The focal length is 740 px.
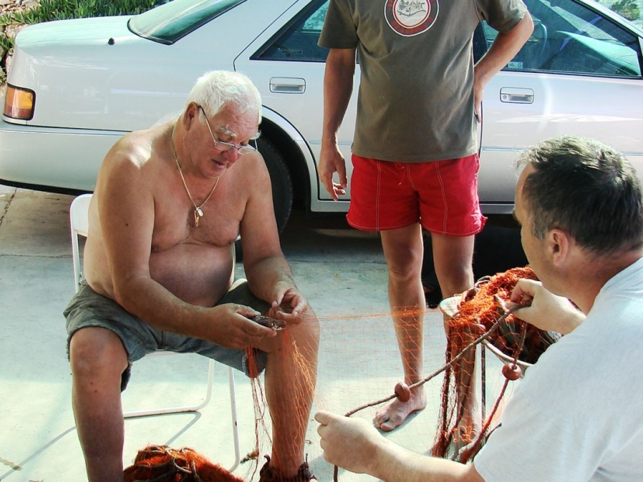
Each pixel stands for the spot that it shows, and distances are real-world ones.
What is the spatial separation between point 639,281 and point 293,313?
1.13 metres

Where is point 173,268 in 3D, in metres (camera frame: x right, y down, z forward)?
(-0.49, 0.09, 2.44)

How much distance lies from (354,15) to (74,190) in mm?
2169

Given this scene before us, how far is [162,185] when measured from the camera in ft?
7.71

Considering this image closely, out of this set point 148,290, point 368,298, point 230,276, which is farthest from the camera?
point 368,298

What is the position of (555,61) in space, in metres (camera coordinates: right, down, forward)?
(1.39, -1.07, 4.43)

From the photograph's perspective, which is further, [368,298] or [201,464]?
[368,298]

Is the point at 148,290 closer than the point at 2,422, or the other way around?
the point at 148,290

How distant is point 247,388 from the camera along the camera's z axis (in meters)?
3.18

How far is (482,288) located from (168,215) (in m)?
1.03

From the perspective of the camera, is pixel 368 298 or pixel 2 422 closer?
pixel 2 422

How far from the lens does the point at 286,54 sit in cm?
422

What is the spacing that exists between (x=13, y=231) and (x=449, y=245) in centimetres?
315

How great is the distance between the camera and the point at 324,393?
10.3 ft

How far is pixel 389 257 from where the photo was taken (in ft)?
9.76

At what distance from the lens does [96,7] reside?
7.37 metres

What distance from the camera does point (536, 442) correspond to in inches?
51.3

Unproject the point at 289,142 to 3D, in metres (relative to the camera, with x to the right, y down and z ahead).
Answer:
(-0.19, -0.57, 4.28)

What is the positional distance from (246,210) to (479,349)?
0.91m

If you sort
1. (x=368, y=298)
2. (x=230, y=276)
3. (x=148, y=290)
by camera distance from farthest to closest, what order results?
(x=368, y=298)
(x=230, y=276)
(x=148, y=290)

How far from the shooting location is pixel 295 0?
4257 millimetres

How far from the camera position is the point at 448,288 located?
2879mm

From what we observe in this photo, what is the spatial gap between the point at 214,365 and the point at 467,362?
1.24m
